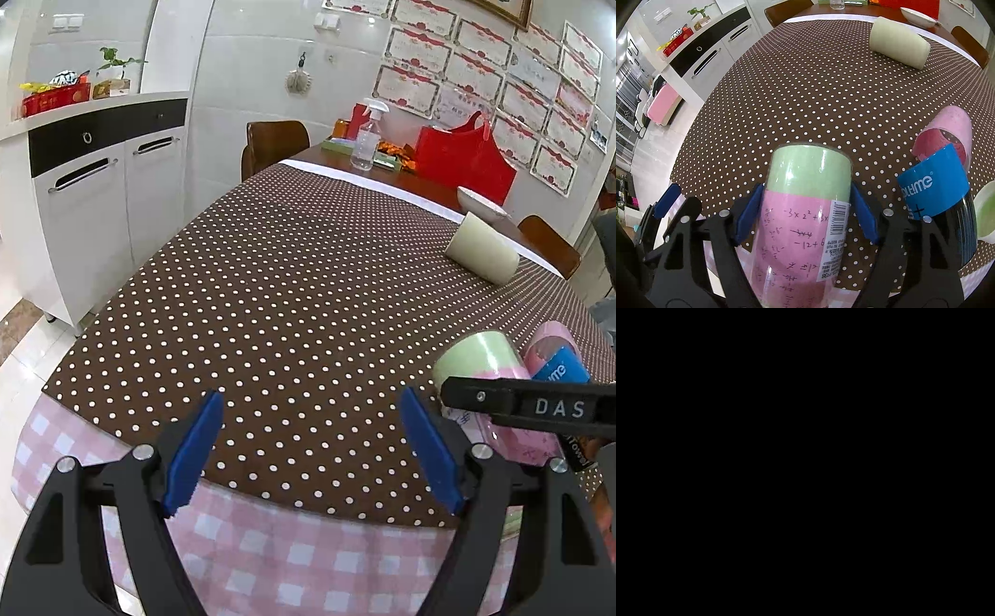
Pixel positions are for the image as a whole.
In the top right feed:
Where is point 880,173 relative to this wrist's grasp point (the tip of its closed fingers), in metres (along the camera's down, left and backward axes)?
(-0.009, -0.076, -0.007)

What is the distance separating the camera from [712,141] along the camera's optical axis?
0.673 feet

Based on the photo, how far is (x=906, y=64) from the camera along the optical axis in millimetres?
187

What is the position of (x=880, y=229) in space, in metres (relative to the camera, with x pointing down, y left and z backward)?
(0.046, -0.041, -0.065)

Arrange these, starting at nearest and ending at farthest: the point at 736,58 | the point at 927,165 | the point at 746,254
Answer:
the point at 927,165 → the point at 746,254 → the point at 736,58

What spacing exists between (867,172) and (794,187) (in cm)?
8.9

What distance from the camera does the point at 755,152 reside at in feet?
0.585

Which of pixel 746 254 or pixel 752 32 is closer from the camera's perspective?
pixel 746 254

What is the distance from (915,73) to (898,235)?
265 mm

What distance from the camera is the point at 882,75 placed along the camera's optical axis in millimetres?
193

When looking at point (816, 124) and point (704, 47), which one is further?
point (704, 47)

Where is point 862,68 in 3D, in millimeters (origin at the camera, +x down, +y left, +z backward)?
(-131, -94, -206)

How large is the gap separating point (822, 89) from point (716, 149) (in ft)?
0.605

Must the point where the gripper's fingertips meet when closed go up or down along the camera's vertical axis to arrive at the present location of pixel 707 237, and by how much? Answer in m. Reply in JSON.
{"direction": "down", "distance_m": 0.017}

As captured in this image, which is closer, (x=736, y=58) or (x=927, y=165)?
(x=927, y=165)

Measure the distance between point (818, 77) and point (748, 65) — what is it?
19.0 cm

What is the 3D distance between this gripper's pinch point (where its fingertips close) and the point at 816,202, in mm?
50

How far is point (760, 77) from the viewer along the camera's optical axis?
25.0cm

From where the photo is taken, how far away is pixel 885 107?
16.8 cm

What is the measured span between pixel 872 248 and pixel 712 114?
0.322 meters

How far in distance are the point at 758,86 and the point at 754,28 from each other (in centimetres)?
130.6

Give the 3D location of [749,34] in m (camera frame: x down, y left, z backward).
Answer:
(-1.011, 0.517, -0.970)

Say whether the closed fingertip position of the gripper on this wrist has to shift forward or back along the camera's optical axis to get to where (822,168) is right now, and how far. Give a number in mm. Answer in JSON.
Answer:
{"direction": "back", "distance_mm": 41}

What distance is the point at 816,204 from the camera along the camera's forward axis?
80 mm

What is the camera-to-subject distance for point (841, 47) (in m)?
0.246

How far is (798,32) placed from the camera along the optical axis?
325 millimetres

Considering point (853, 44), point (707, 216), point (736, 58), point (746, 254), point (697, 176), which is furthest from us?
point (736, 58)
